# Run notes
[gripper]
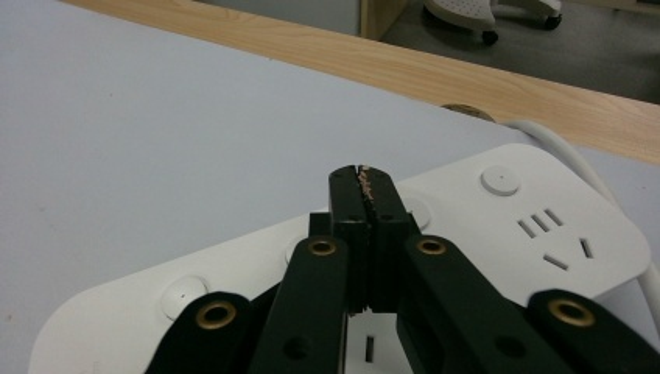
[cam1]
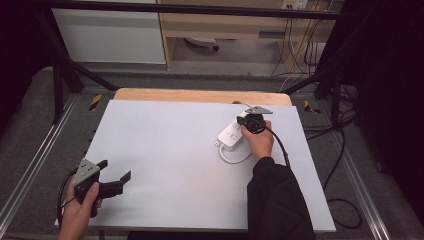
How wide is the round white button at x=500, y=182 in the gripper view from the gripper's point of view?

15 mm

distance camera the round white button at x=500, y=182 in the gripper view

134 mm

